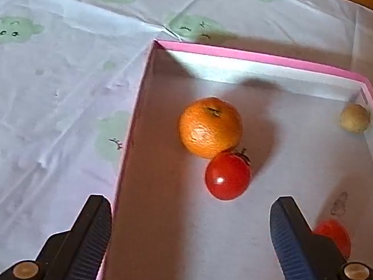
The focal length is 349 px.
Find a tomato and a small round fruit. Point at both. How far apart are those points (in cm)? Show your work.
Tomato: pixel (227, 176), depth ~ 19.3 cm
Small round fruit: pixel (353, 116), depth ~ 25.0 cm
Offset in the image plane ~ 11.2 cm
Depth offset = 25.0 - 19.3 = 5.7 cm
Total distance = sqrt(offset in the image plane**2 + depth offset**2) = sqrt(11.2**2 + 5.7**2) = 12.6 cm
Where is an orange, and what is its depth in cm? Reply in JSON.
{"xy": [210, 127], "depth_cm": 20.3}
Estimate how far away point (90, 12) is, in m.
0.326
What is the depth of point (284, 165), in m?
0.230
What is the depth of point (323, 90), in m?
0.278
